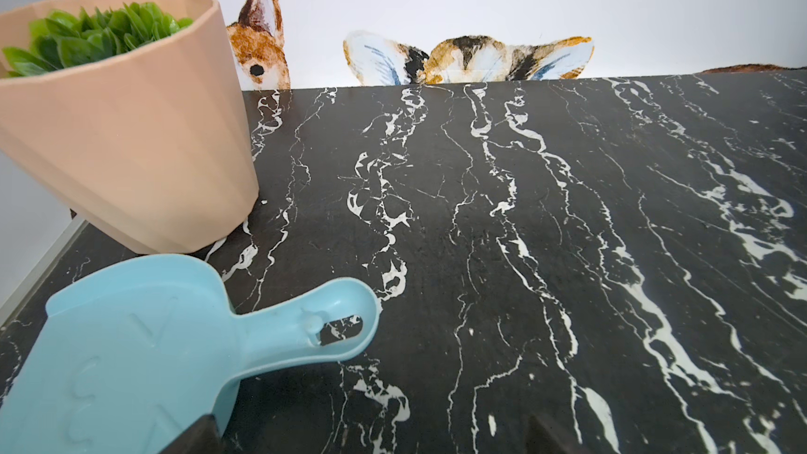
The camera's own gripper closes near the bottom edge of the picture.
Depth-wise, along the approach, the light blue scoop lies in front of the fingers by 6 centimetres.
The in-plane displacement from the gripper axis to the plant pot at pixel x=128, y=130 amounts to 12 centimetres left and 7 centimetres up.
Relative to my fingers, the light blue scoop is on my left.
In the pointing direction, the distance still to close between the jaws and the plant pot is 10 centimetres.
